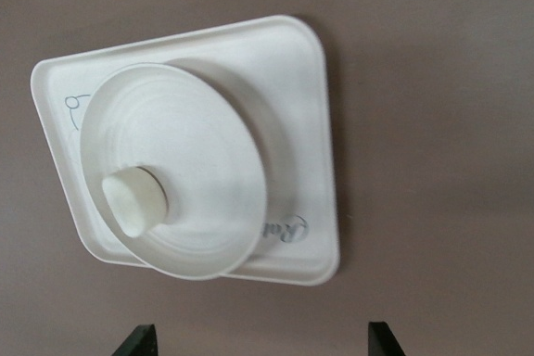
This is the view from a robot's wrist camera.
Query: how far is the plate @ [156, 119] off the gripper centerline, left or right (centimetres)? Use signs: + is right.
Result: -10.6
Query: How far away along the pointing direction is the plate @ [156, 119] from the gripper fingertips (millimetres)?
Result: 177
